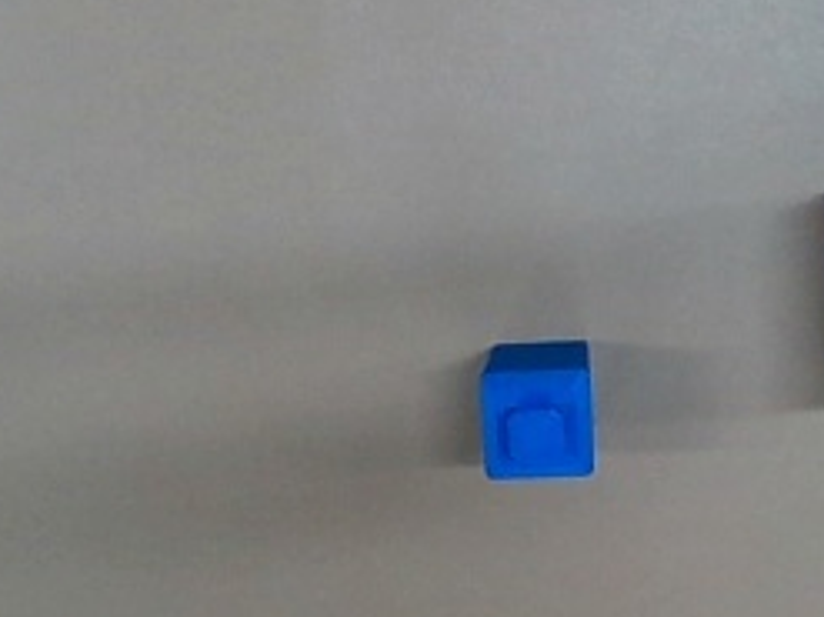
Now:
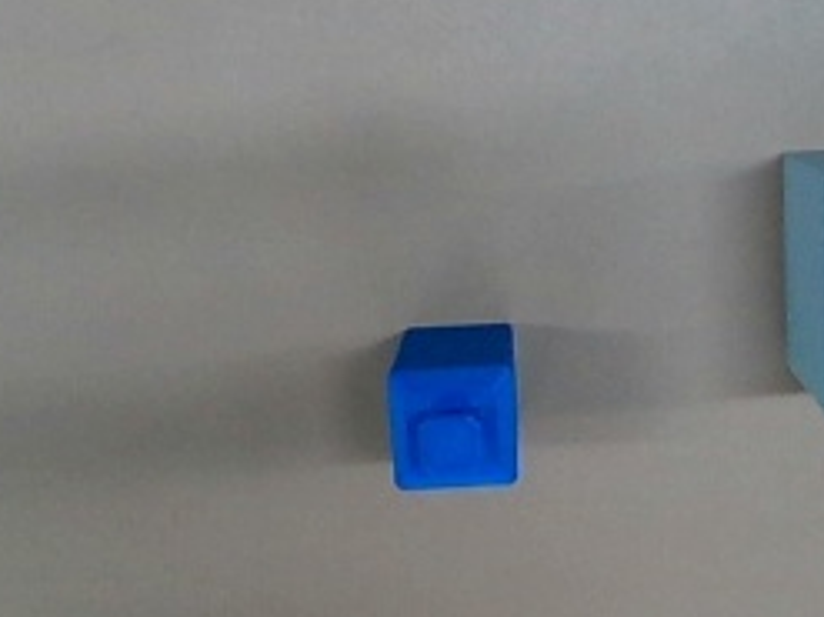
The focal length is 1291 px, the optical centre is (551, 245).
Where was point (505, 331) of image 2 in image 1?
[582, 346]
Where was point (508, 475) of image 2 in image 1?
[585, 467]
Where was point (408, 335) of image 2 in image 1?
[497, 349]
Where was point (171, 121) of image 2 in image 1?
[295, 159]
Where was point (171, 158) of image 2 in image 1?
[294, 191]
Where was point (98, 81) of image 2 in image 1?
[233, 124]
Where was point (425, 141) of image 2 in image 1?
[514, 177]
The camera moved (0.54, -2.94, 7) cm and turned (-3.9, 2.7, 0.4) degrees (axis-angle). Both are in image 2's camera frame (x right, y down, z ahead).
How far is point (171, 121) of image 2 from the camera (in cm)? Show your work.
Same point in image 1: (295, 159)
Lens distortion: small
Without the rotation = (295, 159) rotated by (3.9, -2.7, -0.4) degrees = (228, 71)
Disparity in x = 228 - 171 = 57 px
Pixels from centre = 228 - 551 = -323 px
Depth = (focal length * move right - pixels from centre * move ahead) / disparity = (1291 * 0.54 - (-323) * 7) / 57 = (697.14 - (-2261)) / 57 = 2958.14 / 57 = 51.9 cm
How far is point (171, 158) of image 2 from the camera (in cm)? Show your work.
Same point in image 1: (294, 191)
Lens distortion: small
Without the rotation = (294, 191) rotated by (3.9, -2.7, -0.4) degrees = (228, 104)
Disparity in x = 228 - 171 = 57 px
Pixels from centre = 228 - 551 = -323 px
Depth = (focal length * move right - pixels from centre * move ahead) / disparity = (1291 * 0.54 - (-323) * 7) / 57 = (697.14 - (-2261)) / 57 = 2958.14 / 57 = 51.9 cm
